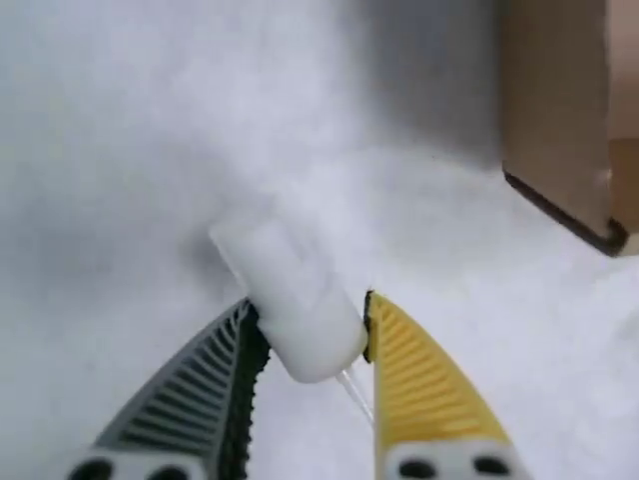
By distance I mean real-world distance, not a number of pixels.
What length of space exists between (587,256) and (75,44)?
0.155 m

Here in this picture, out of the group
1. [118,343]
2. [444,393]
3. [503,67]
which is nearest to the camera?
[444,393]

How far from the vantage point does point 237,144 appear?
12.4cm

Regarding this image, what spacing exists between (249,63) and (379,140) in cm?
4.0

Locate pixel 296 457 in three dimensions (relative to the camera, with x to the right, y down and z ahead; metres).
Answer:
(-0.009, 0.080, 0.167)

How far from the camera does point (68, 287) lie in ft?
0.463

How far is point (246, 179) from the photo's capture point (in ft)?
0.420

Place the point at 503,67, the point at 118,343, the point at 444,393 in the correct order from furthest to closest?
the point at 118,343 → the point at 503,67 → the point at 444,393

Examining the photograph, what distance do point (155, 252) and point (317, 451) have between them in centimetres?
9.3

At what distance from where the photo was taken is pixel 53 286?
0.462ft

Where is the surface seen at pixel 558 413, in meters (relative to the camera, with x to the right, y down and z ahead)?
(0.083, 0.060, 0.159)

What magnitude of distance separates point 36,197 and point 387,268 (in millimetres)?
105

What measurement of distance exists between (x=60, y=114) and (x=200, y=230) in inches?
1.87

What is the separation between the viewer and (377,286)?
0.141 meters

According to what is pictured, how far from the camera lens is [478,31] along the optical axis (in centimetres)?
11.4

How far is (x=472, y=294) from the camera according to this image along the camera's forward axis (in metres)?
0.141

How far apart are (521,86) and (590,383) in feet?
0.348

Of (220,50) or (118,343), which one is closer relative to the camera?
(220,50)

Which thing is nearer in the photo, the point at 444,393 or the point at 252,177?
the point at 444,393

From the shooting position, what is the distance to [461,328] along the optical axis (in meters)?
0.146

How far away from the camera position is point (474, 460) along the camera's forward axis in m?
0.077

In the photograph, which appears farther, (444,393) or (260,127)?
(260,127)

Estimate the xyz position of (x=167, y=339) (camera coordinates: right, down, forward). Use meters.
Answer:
(-0.051, 0.032, 0.148)
